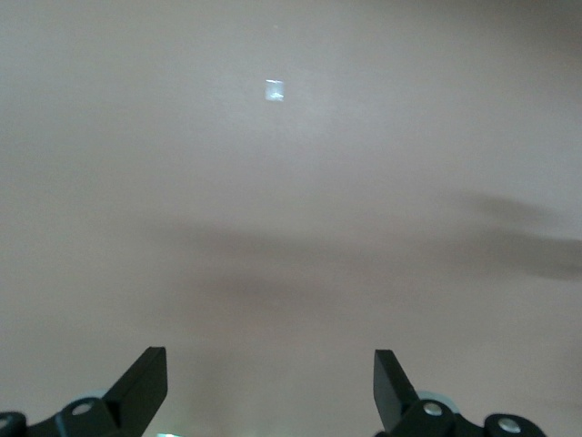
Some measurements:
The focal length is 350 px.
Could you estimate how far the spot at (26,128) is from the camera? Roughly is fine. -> ~53 cm
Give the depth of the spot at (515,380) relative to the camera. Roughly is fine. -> ~63 cm
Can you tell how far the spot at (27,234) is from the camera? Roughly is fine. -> ~57 cm
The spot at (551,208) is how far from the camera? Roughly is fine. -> ~57 cm
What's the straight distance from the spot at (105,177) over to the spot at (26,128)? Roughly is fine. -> ~13 cm
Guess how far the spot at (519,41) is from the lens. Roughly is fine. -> ~52 cm
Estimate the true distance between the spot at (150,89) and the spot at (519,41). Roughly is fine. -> ~55 cm
